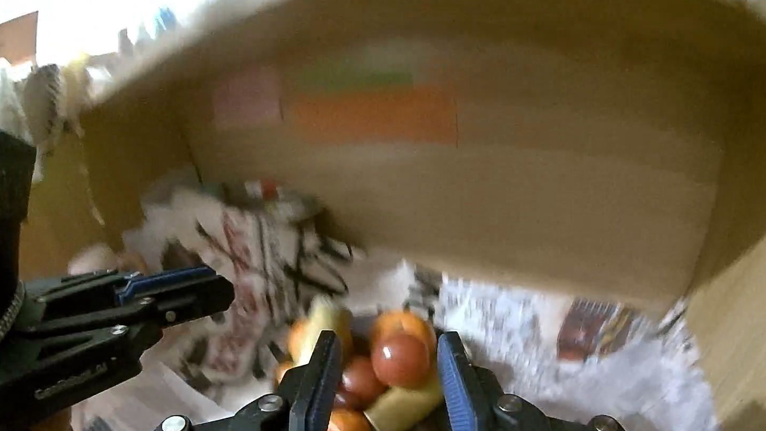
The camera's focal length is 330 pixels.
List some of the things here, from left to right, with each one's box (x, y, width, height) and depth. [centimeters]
- orange fruit: [287, 318, 21, 42]; 31.0 cm
- red tomato: [333, 389, 34, 21]; 25.4 cm
- red tomato: [341, 356, 46, 52]; 26.2 cm
- orange fruit: [370, 310, 66, 47]; 30.9 cm
- red tomato: [372, 332, 59, 57]; 24.3 cm

